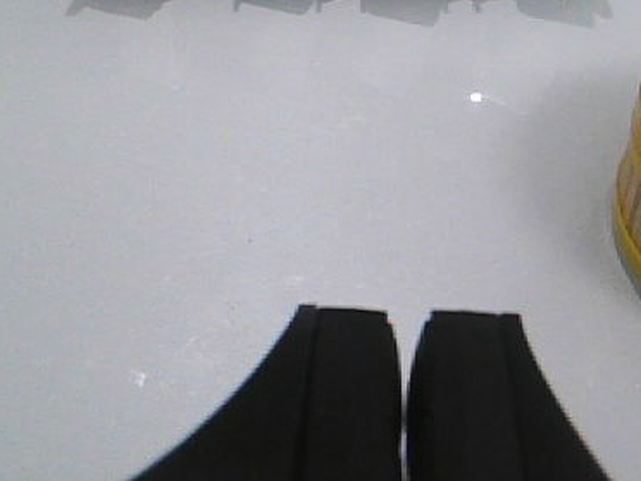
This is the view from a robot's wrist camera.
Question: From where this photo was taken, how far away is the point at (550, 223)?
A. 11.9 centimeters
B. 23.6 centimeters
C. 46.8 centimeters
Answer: C

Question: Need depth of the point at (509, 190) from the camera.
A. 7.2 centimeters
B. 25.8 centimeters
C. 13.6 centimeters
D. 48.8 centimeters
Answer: D

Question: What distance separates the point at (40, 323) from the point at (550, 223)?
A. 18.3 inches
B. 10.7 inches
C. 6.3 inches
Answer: B

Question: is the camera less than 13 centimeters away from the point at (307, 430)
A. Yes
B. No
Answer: A

